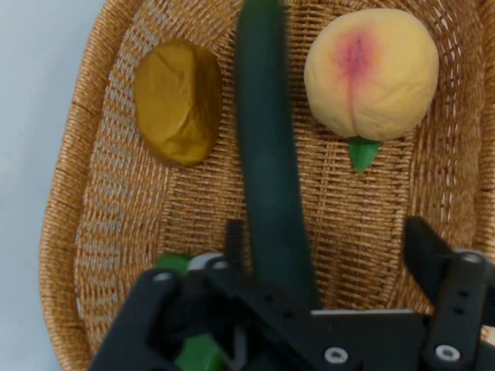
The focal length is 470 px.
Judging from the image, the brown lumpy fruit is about 87 millimetres long.
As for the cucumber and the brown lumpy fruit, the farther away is the brown lumpy fruit.
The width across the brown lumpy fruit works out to 61 millimetres.
